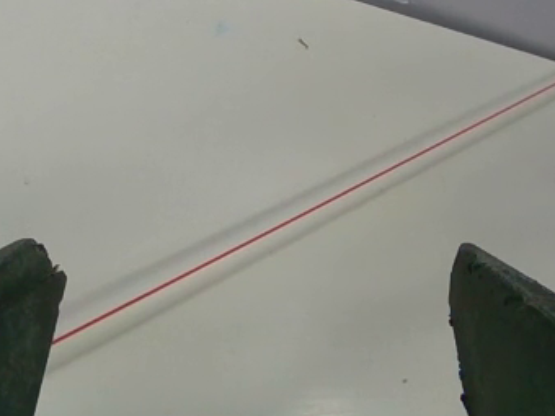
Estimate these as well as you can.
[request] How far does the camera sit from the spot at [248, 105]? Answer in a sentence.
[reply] By my estimate, the spot at [248, 105] is 22.8 inches from the camera.
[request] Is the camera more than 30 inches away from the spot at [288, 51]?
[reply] No.
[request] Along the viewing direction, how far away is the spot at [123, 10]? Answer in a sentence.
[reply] The spot at [123, 10] is at a depth of 21.7 inches.
